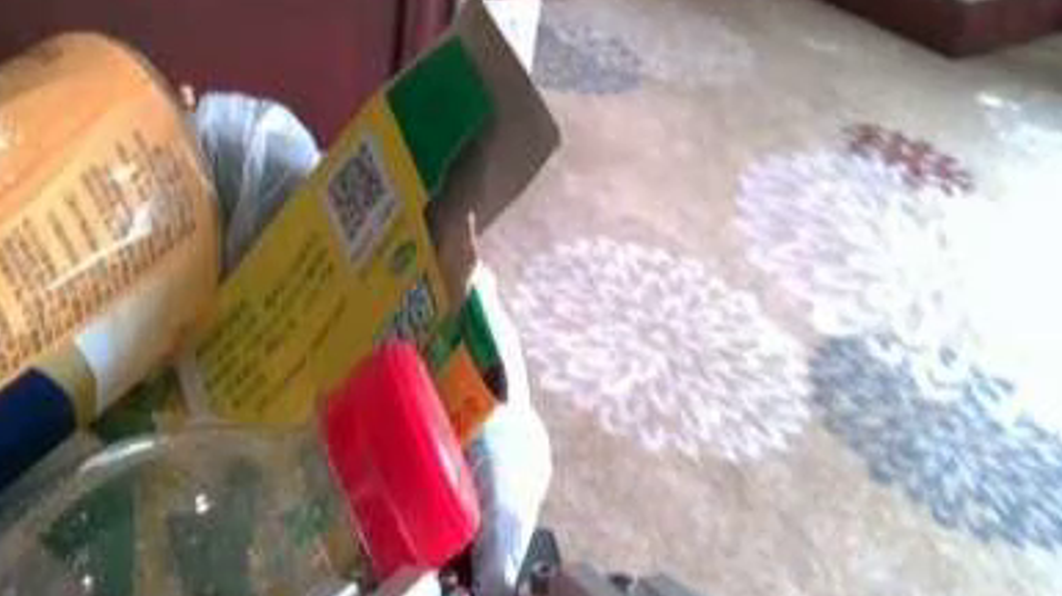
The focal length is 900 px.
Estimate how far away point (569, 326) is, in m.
1.002
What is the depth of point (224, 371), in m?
0.228
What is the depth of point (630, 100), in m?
1.522
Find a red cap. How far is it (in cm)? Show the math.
Location: (390, 437)
Edge pixels: (339, 484), (454, 437)
Size in pixels = sqrt((454 - 339)**2 + (484 - 437)**2) = 124 px
Physical size ~ 2.2 cm
Depth = focal length * physical size / size in pixels = 900 * 2.2 / 124 = 16.0 cm
